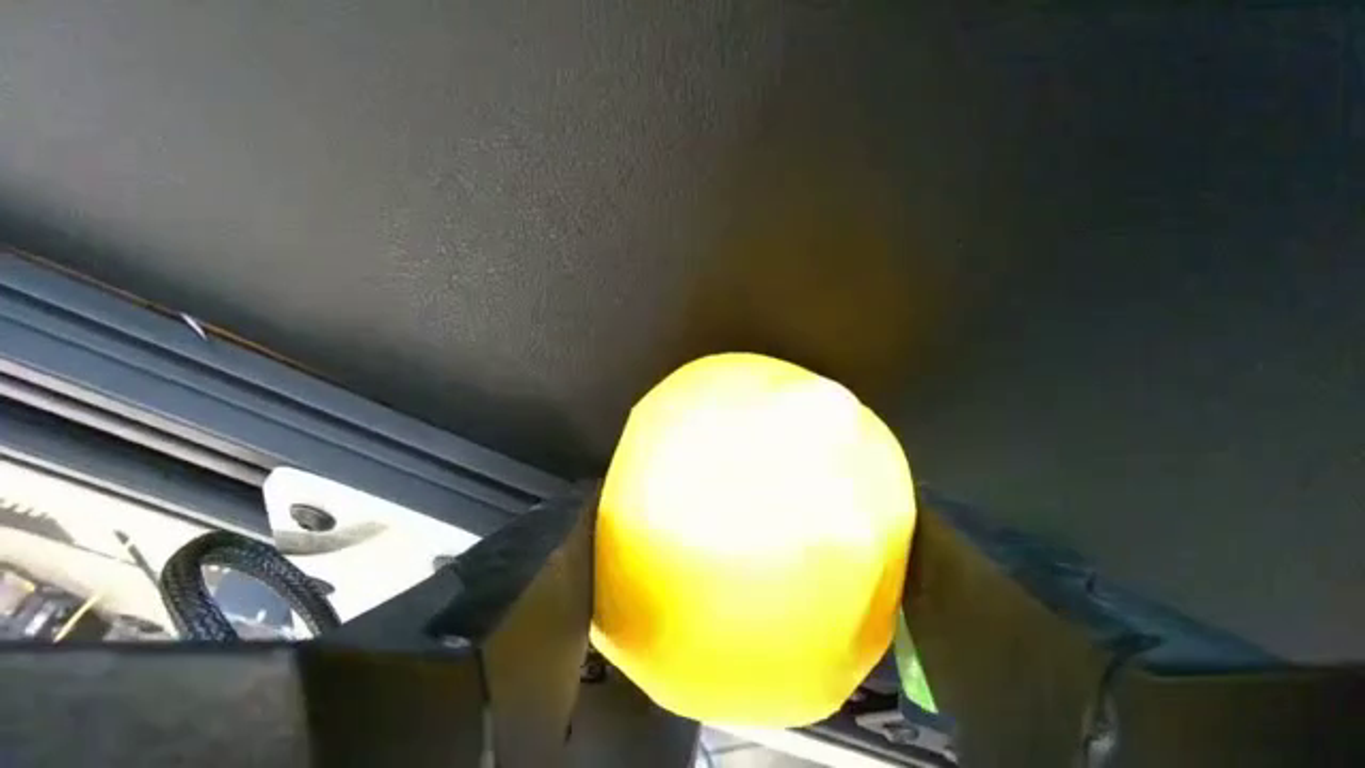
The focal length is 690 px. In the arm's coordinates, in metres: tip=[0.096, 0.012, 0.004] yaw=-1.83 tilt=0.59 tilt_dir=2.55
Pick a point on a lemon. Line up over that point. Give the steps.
Lemon: at (751, 536)
Going straight down, the gripper lands at: (752, 512)
Gap right in the image ≈ 0.001 m
Gap up in the image ≈ 0.018 m, after correcting for the viewing angle (in raw pixels, the point is below the landing spot)
Image right, in the arm's axes = (cos(yaw), sin(yaw)) = (cos(-1.83), sin(-1.83)) = (-0.256, -0.967)
Image up, in the arm's axes = (-sin(yaw), cos(yaw)) = (0.967, -0.256)
Move = gap right × image right + gap up × image up = 0.001 × (-0.256, -0.967) + 0.018 × (0.967, -0.256) = (0.017, -0.006) m
New position = tip + move = (0.096, 0.012) + (0.017, -0.006) = (0.113, 0.006) m
Distance to move = √(0.017² + (-0.006)²) = 0.018 m
Already lined up (within 0.02 m)? 0.018 < 0.02, so yes
